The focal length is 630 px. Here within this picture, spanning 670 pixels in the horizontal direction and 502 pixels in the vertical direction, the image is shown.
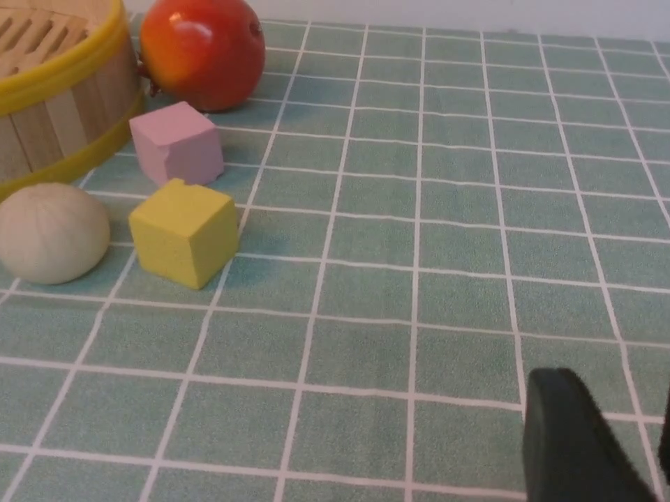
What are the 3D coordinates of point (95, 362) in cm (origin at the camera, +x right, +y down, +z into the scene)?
(-10.3, 4.8, 28.1)

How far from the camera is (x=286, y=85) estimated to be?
0.465 meters

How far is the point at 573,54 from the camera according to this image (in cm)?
50.8

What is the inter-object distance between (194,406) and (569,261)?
20.2 centimetres

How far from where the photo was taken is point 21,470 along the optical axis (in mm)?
244

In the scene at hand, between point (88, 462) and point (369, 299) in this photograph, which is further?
point (369, 299)

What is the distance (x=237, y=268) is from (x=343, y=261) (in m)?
0.054

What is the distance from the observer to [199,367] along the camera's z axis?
0.279 meters

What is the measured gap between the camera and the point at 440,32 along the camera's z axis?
1.754ft

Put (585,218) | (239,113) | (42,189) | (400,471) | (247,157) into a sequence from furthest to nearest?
(239,113) → (247,157) → (585,218) → (42,189) → (400,471)

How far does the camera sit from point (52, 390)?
270mm

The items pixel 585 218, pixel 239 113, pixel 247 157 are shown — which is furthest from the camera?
pixel 239 113

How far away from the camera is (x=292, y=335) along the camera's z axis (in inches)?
11.50

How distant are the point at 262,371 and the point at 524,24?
397 mm

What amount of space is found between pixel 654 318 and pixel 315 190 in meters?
0.194

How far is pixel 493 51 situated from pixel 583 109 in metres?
0.101

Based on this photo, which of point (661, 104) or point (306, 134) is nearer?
point (306, 134)

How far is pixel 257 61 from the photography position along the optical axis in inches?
16.14

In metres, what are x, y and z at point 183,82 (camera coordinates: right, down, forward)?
(-0.092, -0.103, 0.397)

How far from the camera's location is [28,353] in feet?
0.933

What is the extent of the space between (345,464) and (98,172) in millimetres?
238

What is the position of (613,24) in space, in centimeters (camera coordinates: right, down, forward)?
(23.1, -18.9, 51.9)
